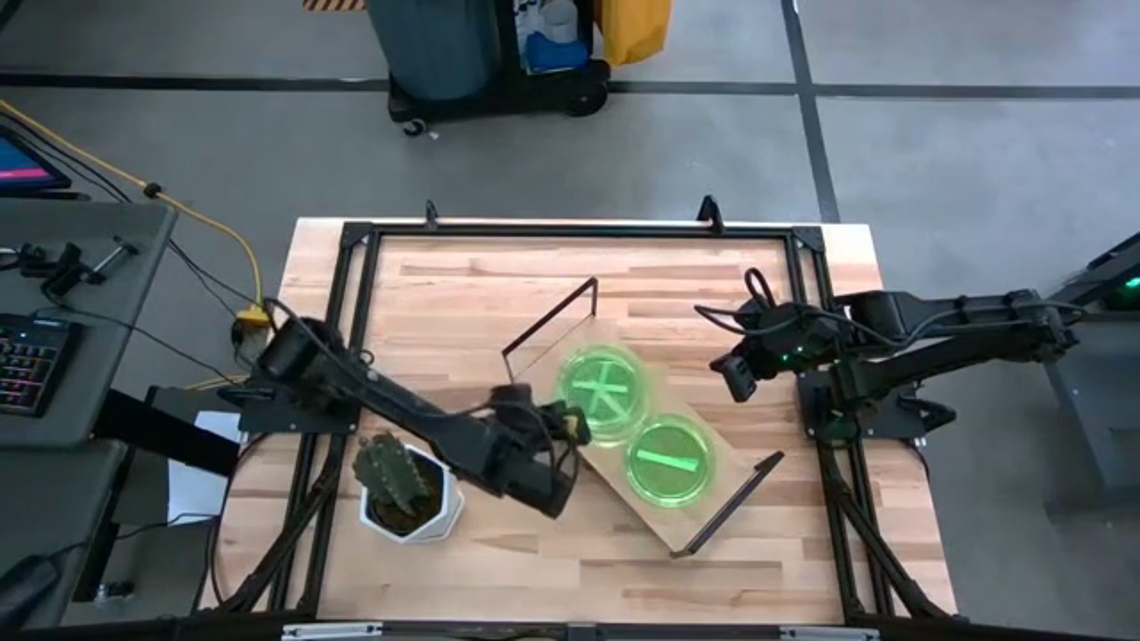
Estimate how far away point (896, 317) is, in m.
0.67
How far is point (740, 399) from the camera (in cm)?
75.3
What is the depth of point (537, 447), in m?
0.80
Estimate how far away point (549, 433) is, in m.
0.82
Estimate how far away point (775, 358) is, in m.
0.77
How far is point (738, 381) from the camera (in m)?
0.74
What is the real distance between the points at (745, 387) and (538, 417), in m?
0.29
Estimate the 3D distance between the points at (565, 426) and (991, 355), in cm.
59.4
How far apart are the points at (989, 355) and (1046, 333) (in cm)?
8.9
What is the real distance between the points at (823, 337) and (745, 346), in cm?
16.1
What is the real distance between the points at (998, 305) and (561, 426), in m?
0.57
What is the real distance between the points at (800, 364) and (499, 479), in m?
0.42
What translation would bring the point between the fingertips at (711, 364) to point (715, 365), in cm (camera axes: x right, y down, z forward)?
0.3, 0.2, -1.2
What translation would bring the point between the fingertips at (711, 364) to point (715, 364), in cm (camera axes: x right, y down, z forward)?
0.2, -0.1, -1.4
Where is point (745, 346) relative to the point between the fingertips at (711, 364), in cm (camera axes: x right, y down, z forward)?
3.9, -2.9, -4.2
